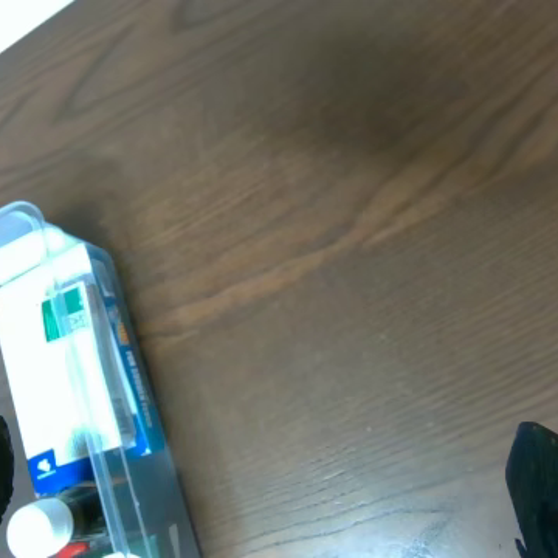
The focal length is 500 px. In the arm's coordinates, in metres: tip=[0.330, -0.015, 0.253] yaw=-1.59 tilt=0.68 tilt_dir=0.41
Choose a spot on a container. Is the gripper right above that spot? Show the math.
Container: at (10, 276)
Spot straight below the gripper: (384, 395)
Error right in the picture ≈ -0.289 m
Error up in the picture ≈ 0.088 m
Picture right, in the arm's axes = (cos(yaw), sin(yaw)) = (cos(-1.59), sin(-1.59)) = (-0.019, -1.000)
Picture up, in the arm's axes = (-sin(yaw), cos(yaw)) = (1.000, -0.019)
Move = error right × picture right + error up × picture up = -0.289 × (-0.019, -1.000) + 0.088 × (1.000, -0.019) = (0.093, 0.287) m
Target = tip + move = (0.330, -0.015) + (0.093, 0.287) = (0.423, 0.272) m
Distance to move = √(0.093² + 0.287²) = 0.302 m
Lined up (within 0.02 m)? 0.302 ≥ 0.02, so no
